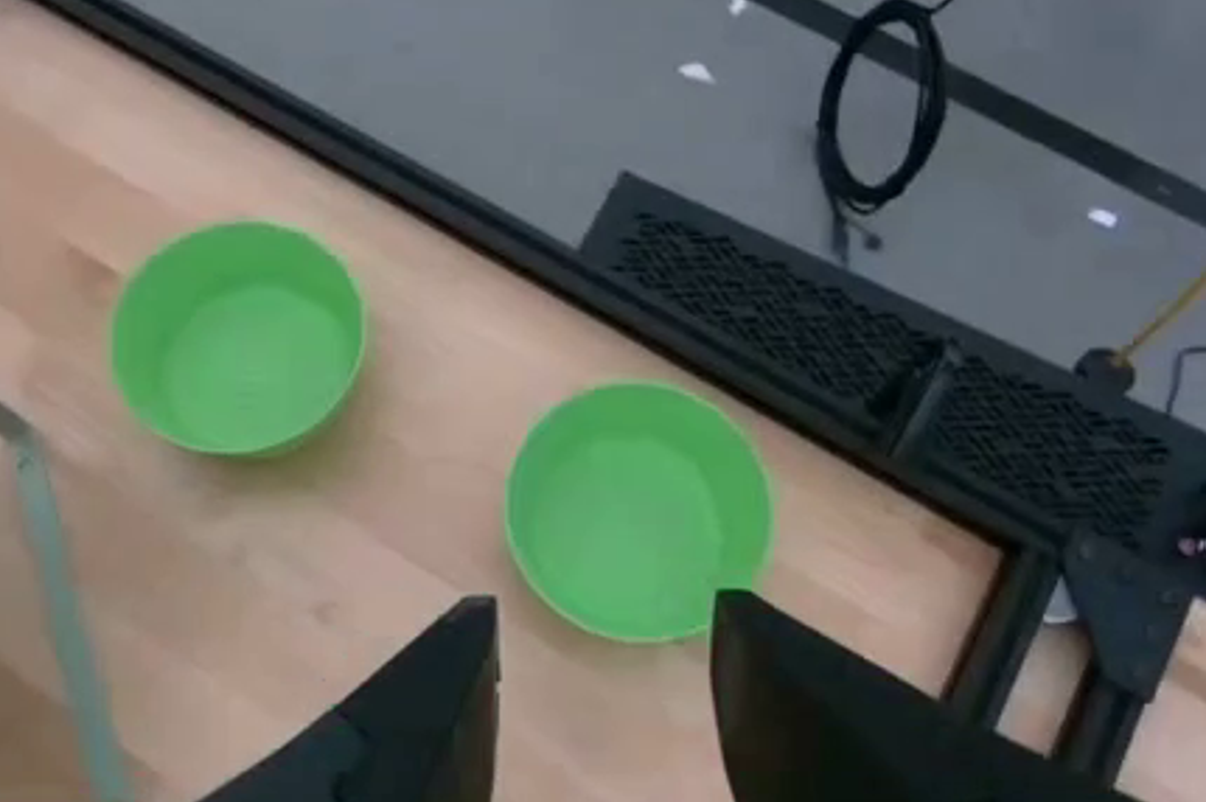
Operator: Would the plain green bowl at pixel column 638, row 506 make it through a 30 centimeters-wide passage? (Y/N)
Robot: Y
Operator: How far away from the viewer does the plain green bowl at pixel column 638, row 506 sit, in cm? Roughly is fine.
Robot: 44
